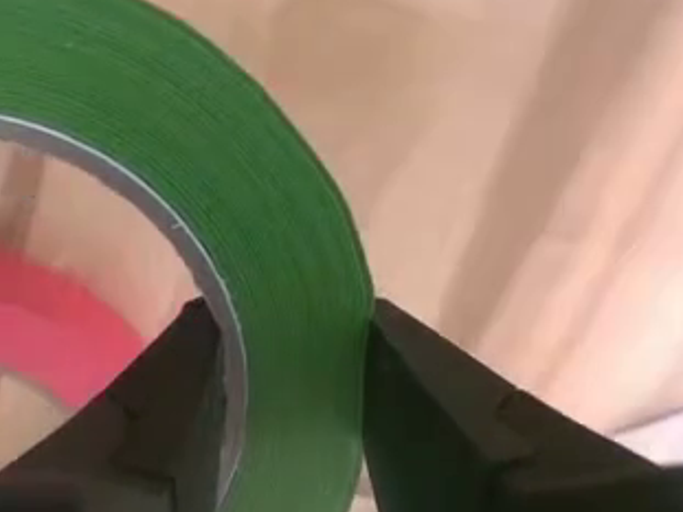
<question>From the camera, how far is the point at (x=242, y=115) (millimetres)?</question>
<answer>84 millimetres.</answer>
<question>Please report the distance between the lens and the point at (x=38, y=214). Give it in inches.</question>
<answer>7.1 inches.</answer>
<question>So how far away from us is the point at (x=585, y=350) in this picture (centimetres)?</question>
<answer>23.5 centimetres.</answer>
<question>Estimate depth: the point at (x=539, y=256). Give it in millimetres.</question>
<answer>217 millimetres.</answer>
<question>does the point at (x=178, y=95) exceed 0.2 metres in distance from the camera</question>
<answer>No.</answer>
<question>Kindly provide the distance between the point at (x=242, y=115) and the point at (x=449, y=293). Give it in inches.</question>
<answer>5.6 inches.</answer>
